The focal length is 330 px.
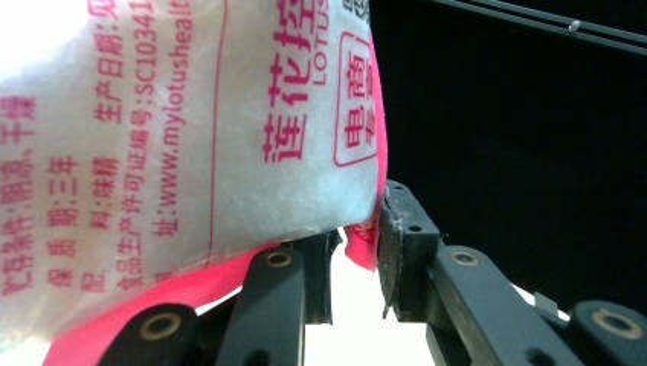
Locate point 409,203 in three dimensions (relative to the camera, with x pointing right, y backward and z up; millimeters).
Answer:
(25, -93, -6)

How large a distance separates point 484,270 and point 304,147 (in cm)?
4.7

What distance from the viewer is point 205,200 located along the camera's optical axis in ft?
0.23

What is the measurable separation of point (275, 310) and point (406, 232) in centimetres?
3.5

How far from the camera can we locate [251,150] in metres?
0.07

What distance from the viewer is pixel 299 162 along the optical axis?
0.246 ft

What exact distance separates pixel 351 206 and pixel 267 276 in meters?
0.03

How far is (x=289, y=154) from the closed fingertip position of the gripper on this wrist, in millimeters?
45

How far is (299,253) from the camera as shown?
7.5cm

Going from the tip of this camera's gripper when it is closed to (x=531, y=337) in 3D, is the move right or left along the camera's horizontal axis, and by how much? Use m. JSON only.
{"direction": "right", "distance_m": 0.022}

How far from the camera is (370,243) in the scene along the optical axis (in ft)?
0.32

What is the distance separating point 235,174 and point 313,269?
32 mm

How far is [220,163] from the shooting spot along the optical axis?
6.8cm

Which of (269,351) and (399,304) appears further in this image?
(399,304)

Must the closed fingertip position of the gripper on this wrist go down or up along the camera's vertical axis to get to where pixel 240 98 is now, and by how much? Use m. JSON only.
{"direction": "up", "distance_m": 0.023}

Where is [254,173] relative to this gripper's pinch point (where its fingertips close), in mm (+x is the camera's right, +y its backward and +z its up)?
(-25, 41, 9)

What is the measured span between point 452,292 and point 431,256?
1.4 cm

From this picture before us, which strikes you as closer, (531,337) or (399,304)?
(531,337)

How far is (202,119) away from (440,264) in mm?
59

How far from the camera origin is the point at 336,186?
0.269 feet

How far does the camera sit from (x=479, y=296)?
0.06 meters

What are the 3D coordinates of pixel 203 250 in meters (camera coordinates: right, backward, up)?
(-0.027, -0.075, -0.016)

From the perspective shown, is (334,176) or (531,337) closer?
(531,337)

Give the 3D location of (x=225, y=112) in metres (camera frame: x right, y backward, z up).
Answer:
(-0.019, -0.065, 0.014)

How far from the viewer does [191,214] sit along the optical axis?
0.07 meters
